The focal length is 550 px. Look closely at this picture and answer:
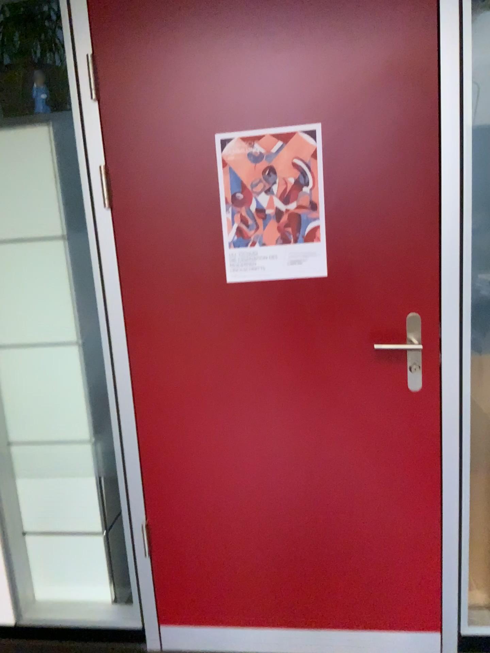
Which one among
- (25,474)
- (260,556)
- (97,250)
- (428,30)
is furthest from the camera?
(25,474)

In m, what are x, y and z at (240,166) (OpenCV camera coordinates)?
(-0.01, -0.44, 1.55)

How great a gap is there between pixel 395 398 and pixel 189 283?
705mm

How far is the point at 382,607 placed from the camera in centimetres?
175

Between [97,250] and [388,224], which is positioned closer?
[388,224]

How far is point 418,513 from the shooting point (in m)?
1.68

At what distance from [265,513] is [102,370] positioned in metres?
0.71

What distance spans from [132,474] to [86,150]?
3.33 ft

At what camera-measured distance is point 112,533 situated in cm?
201

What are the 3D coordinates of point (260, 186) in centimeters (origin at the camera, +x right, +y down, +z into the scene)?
(5, -38, 155)

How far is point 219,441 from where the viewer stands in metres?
1.72

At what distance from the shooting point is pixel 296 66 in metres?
1.48

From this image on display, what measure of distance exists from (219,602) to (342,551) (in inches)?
17.9

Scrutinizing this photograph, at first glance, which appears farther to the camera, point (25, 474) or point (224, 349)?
point (25, 474)

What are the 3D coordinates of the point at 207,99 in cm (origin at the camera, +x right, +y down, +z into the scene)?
(-10, -62, 153)

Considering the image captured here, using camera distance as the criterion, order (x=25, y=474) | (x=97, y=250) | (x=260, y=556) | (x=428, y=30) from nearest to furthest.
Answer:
(x=428, y=30), (x=97, y=250), (x=260, y=556), (x=25, y=474)

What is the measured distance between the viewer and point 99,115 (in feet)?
5.16

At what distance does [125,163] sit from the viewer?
1594 millimetres

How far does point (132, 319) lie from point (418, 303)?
850mm

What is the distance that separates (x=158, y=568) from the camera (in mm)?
1831

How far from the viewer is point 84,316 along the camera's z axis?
72.2 inches

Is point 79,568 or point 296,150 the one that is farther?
point 79,568

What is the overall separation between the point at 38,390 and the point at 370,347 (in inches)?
44.5
